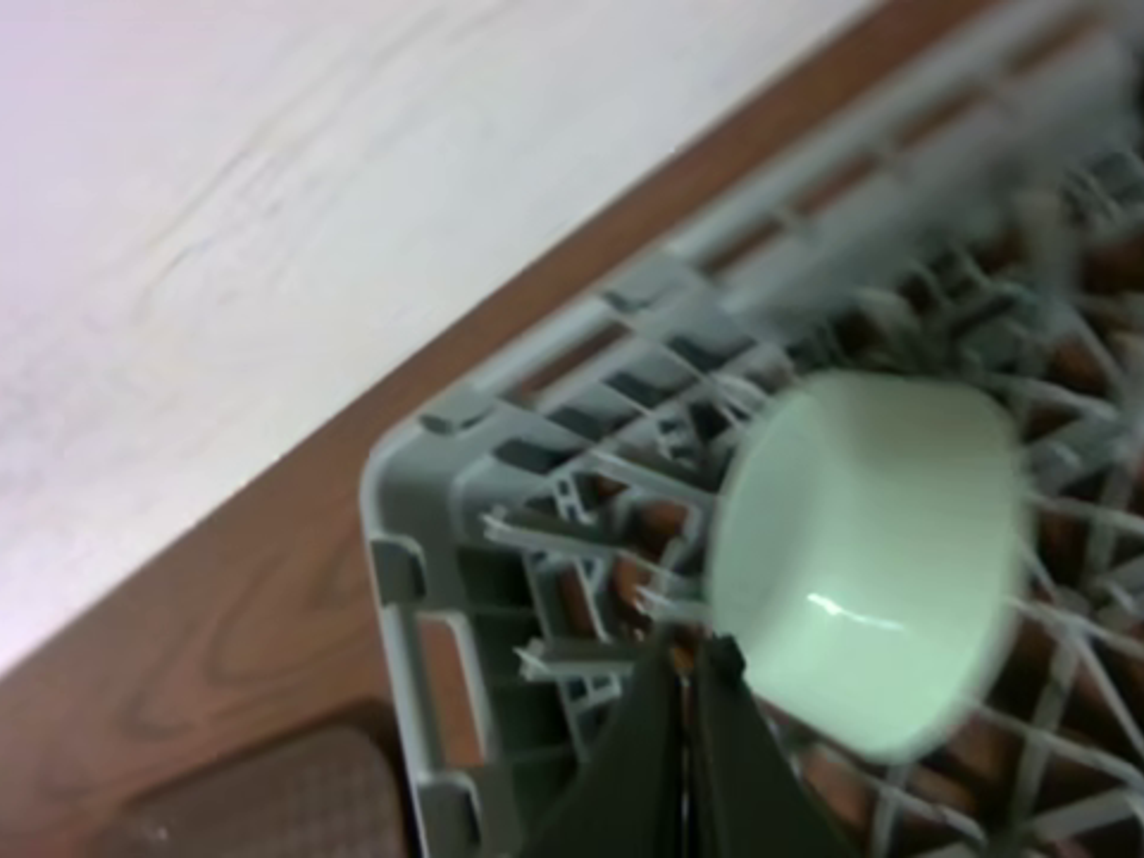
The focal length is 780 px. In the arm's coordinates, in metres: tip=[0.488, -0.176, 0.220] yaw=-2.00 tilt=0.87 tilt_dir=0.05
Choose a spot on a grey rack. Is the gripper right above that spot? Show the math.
Grey rack: at (570, 444)
Going straight down, the gripper lands at: (901, 695)
Offset right in the image ≈ -0.163 m
Offset up in the image ≈ 0.110 m
Image right, in the arm's axes = (cos(yaw), sin(yaw)) = (cos(-2.00), sin(-2.00)) = (-0.416, -0.909)
Image up, in the arm's axes = (-sin(yaw), cos(yaw)) = (0.909, -0.416)
Move = offset right · image right + offset up · image up = -0.163 · (-0.416, -0.909) + 0.110 · (0.909, -0.416) = (0.168, 0.102) m
New position = tip + move = (0.488, -0.176) + (0.168, 0.102) = (0.656, -0.074) m
Length of the move = √(0.168² + 0.102²) = 0.197 m
Lined up (within 0.02 m)? 0.197 ≥ 0.02, so no
